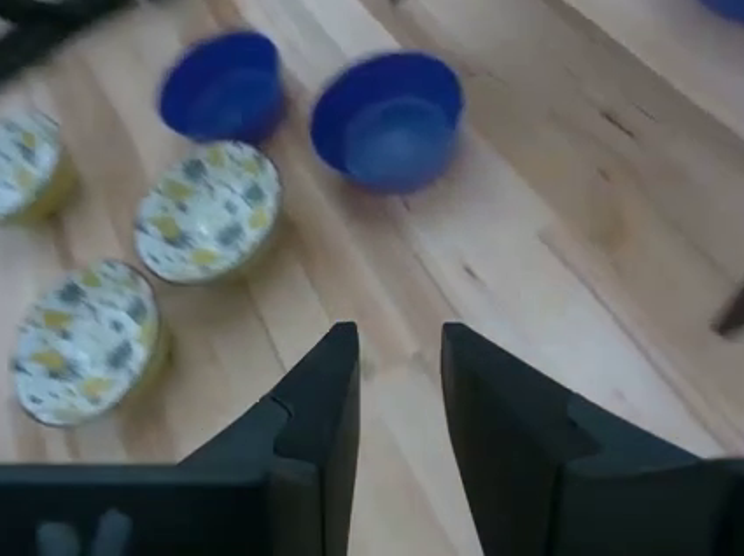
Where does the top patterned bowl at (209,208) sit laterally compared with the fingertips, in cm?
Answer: Roughly 13 cm to the left for the top patterned bowl at (209,208).
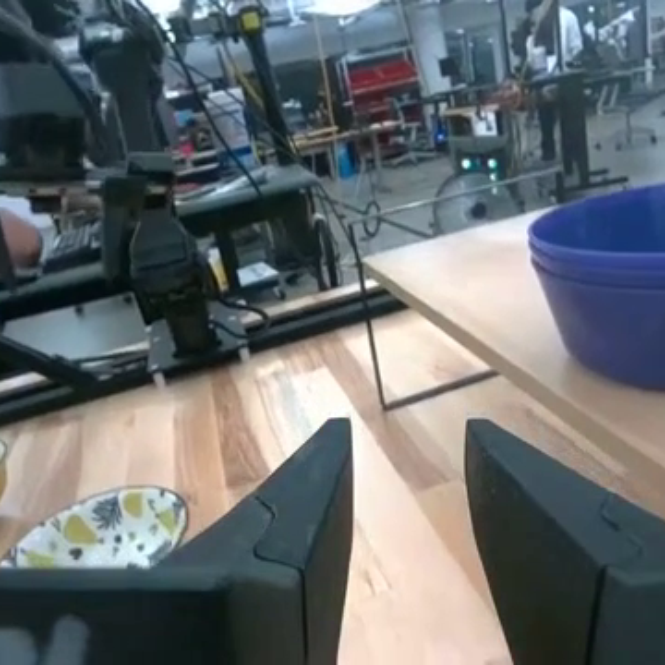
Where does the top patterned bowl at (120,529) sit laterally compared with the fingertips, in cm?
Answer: Roughly 17 cm to the left for the top patterned bowl at (120,529).
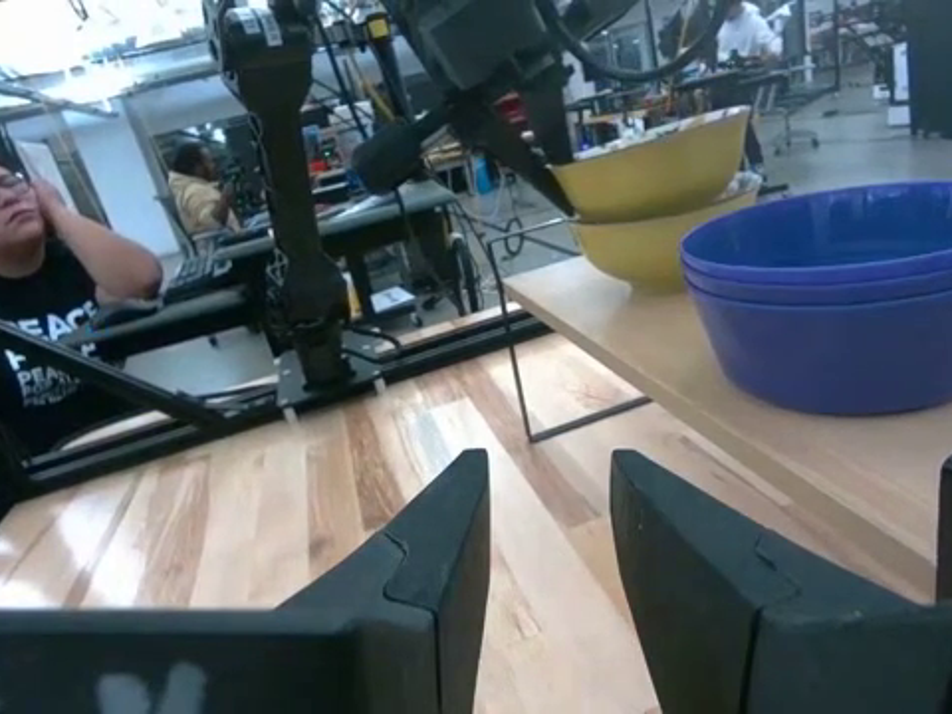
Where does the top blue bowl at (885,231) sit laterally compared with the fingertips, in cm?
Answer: Roughly 16 cm to the right for the top blue bowl at (885,231).
